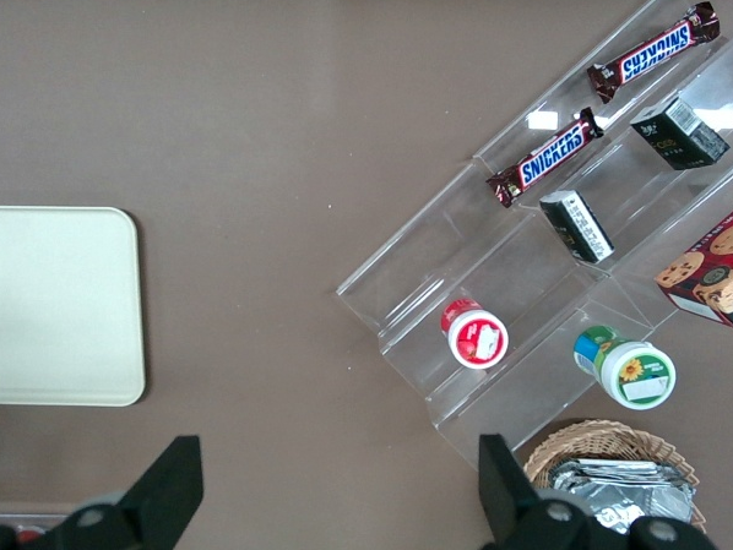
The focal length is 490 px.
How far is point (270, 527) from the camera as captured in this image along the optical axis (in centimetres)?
66.8

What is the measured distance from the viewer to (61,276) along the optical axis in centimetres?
62.5

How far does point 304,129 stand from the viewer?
58.5 cm

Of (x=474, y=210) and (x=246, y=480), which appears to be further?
(x=246, y=480)

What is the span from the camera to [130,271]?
0.618 metres

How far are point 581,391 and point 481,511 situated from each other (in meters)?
0.234

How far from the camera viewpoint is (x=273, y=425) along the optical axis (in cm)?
64.5

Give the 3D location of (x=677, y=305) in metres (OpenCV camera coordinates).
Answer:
(0.296, 0.029, 0.462)

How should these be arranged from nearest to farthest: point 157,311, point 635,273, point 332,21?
1. point 635,273
2. point 332,21
3. point 157,311

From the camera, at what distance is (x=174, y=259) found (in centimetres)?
61.6

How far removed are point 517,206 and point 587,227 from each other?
145mm

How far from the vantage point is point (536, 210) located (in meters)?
0.569

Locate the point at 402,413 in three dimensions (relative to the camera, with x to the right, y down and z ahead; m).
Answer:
(0.047, 0.181, 0.635)

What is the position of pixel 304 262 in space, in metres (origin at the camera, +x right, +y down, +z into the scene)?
(-0.077, -0.015, 0.610)

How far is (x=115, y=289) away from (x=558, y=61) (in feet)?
1.985

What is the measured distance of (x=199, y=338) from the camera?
631mm

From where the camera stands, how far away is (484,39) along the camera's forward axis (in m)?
0.562

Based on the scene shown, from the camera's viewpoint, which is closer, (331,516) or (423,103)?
(423,103)

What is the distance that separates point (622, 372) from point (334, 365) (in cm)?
35.1

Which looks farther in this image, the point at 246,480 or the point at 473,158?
the point at 246,480

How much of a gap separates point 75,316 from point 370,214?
39.9cm

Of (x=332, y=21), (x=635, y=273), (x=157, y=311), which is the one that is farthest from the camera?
(x=157, y=311)

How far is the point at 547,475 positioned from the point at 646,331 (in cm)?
23.9
